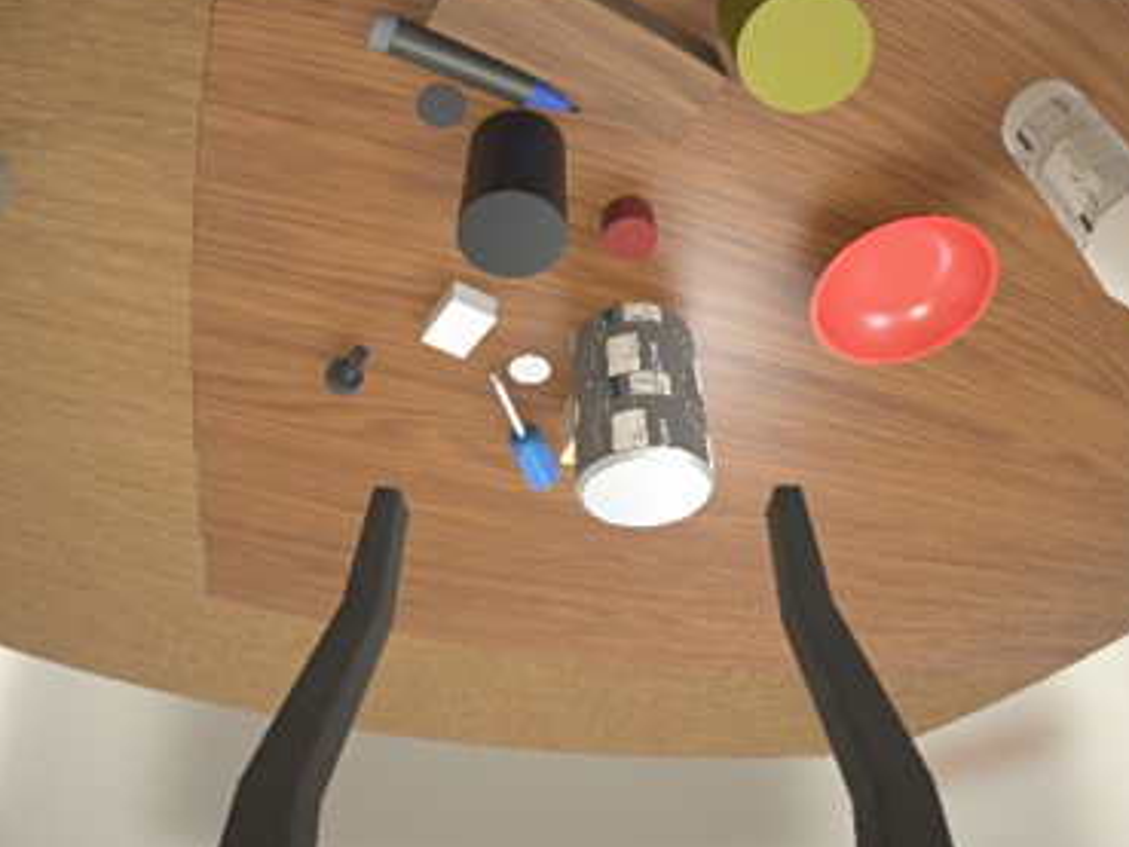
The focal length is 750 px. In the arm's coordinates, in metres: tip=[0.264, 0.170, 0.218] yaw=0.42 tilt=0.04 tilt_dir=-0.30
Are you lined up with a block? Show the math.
Block: at (576, 35)
Where the gripper would land: (567, 26)
Error right in the picture ≈ 0.003 m
Error up in the picture ≈ -0.005 m
Picture right, in the arm's axes = (cos(yaw), sin(yaw)) = (cos(0.42), sin(0.42)) = (0.913, 0.408)
Picture up, in the arm's axes = (-sin(yaw), cos(yaw)) = (-0.408, 0.913)
Move = error right × picture right + error up × picture up = 0.003 × (0.913, 0.408) + (-0.005) × (-0.408, 0.913) = (0.005, -0.003) m
Target = tip + move = (0.264, 0.170) + (0.005, -0.003) = (0.269, 0.167) m
Length of the move = √(0.005² + (-0.003)²) = 0.006 m
Lined up (within 0.02 m)? 0.006 < 0.02, so yes
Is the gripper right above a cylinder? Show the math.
Cylinder: at (515, 197)
Where the gripper would land: (567, 26)
Error right in the picture ≈ -0.023 m
Error up in the picture ≈ -0.059 m
Picture right, in the arm's axes = (cos(yaw), sin(yaw)) = (cos(0.42), sin(0.42)) = (0.913, 0.408)
Picture up, in the arm's axes = (-sin(yaw), cos(yaw)) = (-0.408, 0.913)
Move = error right × picture right + error up × picture up = -0.023 × (0.913, 0.408) + (-0.059) × (-0.408, 0.913) = (0.003, -0.063) m
Target = tip + move = (0.264, 0.170) + (0.003, -0.063) = (0.267, 0.107) m
Length of the move = √(0.003² + (-0.063)²) = 0.063 m
Lined up (within 0.02 m)? 0.063 ≥ 0.02, so no
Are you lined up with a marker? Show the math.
Marker: at (463, 62)
Where the gripper would land: (567, 26)
Error right in the picture ≈ -0.045 m
Error up in the picture ≈ -0.023 m
Picture right, in the arm's axes = (cos(yaw), sin(yaw)) = (cos(0.42), sin(0.42)) = (0.913, 0.408)
Picture up, in the arm's axes = (-sin(yaw), cos(yaw)) = (-0.408, 0.913)
Move = error right × picture right + error up × picture up = -0.045 × (0.913, 0.408) + (-0.023) × (-0.408, 0.913) = (-0.032, -0.039) m
Target = tip + move = (0.264, 0.170) + (-0.032, -0.039) = (0.232, 0.131) m
Length of the move = √((-0.032)² + (-0.039)²) = 0.050 m
Lined up (within 0.02 m)? 0.050 ≥ 0.02, so no
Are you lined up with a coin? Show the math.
Coin: at (442, 105)
Where the gripper would land: (567, 26)
Error right in the picture ≈ -0.060 m
Error up in the picture ≈ -0.051 m
Picture right, in the arm's axes = (cos(yaw), sin(yaw)) = (cos(0.42), sin(0.42)) = (0.913, 0.408)
Picture up, in the arm's axes = (-sin(yaw), cos(yaw)) = (-0.408, 0.913)
Move = error right × picture right + error up × picture up = -0.060 × (0.913, 0.408) + (-0.051) × (-0.408, 0.913) = (-0.034, -0.071) m
Target = tip + move = (0.264, 0.170) + (-0.034, -0.071) = (0.230, 0.099) m
Length of the move = √((-0.034)² + (-0.071)²) = 0.079 m
Lined up (within 0.02 m)? 0.079 ≥ 0.02, so no
